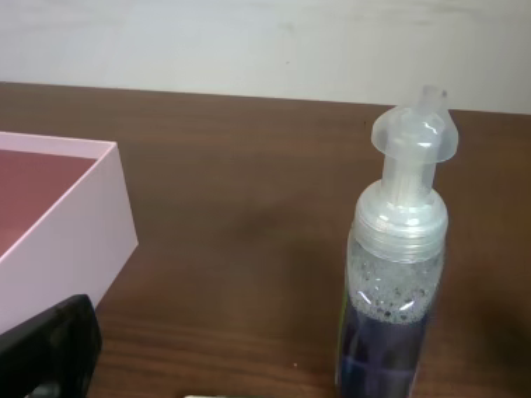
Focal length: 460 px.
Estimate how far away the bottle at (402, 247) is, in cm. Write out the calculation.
True span ≈ 4.1 cm
Opposite edges: (348, 241), (442, 252)
Span in pixels = √((442 − 348)² + (252 − 241)²) = 95 px
Depth = focal length × true span ÷ span in pixels = 460 × 4.1 ÷ 95 = 19.9 cm
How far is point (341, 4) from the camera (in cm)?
56.8
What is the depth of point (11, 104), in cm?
58.7
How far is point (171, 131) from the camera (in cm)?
54.0
